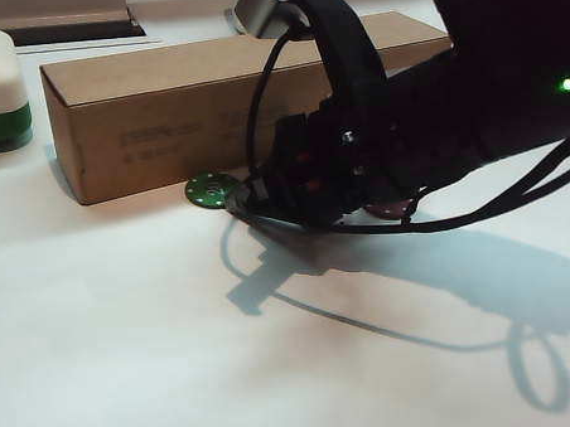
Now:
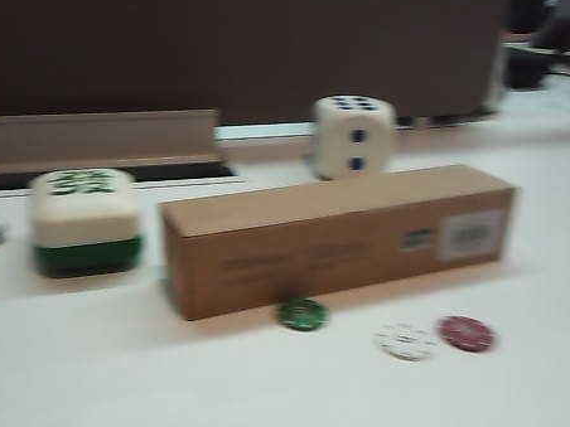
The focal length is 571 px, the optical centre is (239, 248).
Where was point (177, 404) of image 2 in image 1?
[70, 300]
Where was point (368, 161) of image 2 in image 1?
hidden
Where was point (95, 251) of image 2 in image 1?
out of view
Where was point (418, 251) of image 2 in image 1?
hidden
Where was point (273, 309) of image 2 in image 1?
[182, 186]
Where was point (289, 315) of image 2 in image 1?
[201, 192]
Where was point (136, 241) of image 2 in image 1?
[21, 114]
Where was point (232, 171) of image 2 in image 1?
[142, 31]
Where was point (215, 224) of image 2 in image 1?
[105, 89]
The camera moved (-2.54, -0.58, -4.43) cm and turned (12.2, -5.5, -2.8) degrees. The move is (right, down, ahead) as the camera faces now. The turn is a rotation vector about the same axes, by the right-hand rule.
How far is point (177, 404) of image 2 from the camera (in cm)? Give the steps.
In image 1: (70, 300)
Lens distortion: small
Without the rotation = (70, 300) rotated by (-12.2, 5.5, 2.8) degrees = (117, 417)
Shift in x = 117 - 177 = -60 px
Pixels from centre = 117 - 239 = -122 px
Depth = (focal length · move right - pixels from centre · move ahead) / shift = (571 · (-2.54) - (-122) · (-4.43)) / (-60) = (-1450.34 - 540.46) / (-60) = -1990.8 / (-60) = 33.2 cm
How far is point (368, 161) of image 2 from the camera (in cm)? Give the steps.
In image 1: hidden, so can't triangulate
Estimated depth ≈ 64.0 cm
